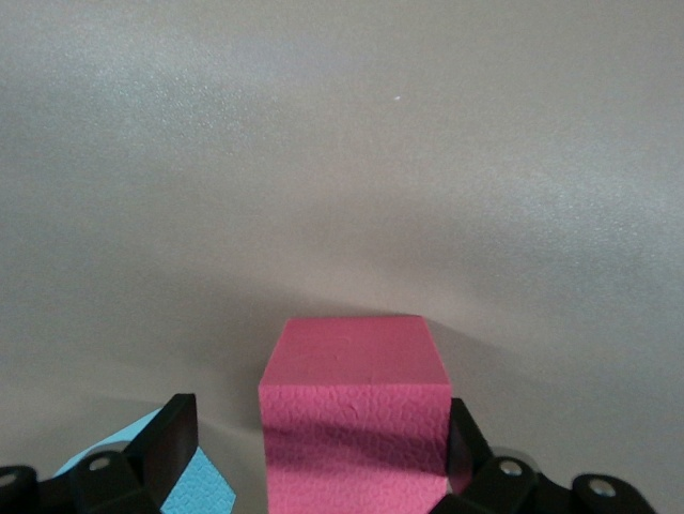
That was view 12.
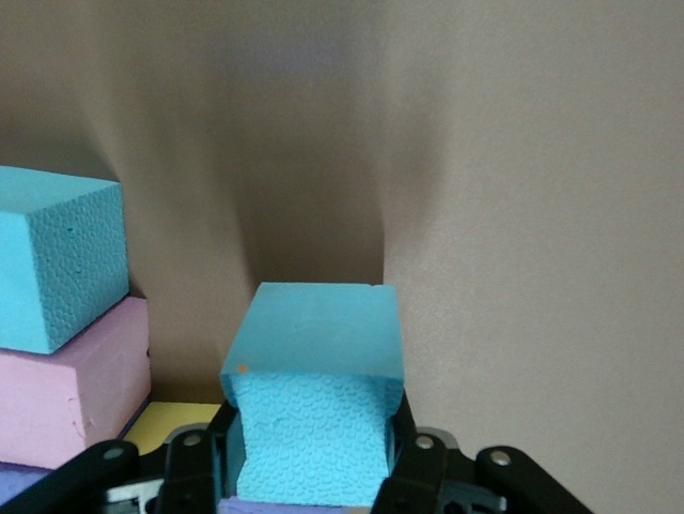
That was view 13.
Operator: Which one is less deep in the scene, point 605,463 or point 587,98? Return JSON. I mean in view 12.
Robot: {"value": "point 587,98"}
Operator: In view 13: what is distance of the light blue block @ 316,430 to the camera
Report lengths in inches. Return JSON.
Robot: {"value_in": 5.2}
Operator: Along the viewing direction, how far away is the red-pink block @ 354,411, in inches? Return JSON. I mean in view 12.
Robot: {"value_in": 5.0}
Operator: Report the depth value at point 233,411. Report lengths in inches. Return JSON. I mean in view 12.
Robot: {"value_in": 7.7}
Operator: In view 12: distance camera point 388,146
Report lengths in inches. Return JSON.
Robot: {"value_in": 6.6}
